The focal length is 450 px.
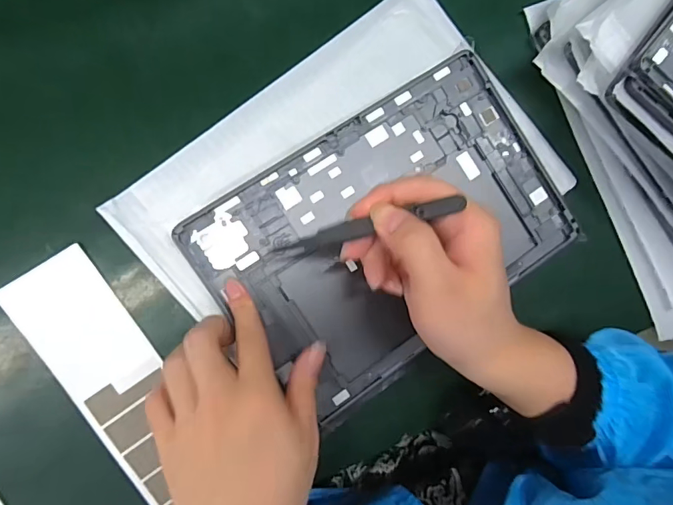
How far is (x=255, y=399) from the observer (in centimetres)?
25.4

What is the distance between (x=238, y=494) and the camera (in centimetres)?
24.1

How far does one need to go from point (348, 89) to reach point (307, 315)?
0.541 ft

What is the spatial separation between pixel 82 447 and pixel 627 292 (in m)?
0.413

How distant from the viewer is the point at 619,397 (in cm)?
26.5

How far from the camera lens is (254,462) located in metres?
0.243

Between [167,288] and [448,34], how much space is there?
0.274 m

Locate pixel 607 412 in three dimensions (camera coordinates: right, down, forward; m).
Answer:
(0.162, 0.095, 0.262)

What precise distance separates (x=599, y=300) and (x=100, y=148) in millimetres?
382

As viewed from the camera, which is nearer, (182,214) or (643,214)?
(182,214)

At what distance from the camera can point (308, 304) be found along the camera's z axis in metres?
0.316

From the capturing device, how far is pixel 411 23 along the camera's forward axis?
0.334 metres

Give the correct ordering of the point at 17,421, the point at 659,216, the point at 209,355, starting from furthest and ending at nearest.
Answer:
the point at 659,216, the point at 17,421, the point at 209,355

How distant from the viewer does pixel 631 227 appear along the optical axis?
34.5cm

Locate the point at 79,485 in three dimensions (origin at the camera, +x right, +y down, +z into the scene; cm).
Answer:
(-16.6, 15.1, 29.6)

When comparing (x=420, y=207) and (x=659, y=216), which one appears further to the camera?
(x=659, y=216)

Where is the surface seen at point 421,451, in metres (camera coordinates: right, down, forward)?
(0.082, 0.191, 0.426)

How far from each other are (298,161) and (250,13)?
0.108m

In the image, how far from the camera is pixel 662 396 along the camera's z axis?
0.263 metres

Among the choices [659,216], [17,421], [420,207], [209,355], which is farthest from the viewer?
[659,216]

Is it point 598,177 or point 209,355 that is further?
point 598,177

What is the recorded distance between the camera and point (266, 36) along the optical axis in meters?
0.319

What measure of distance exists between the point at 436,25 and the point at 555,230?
181 mm
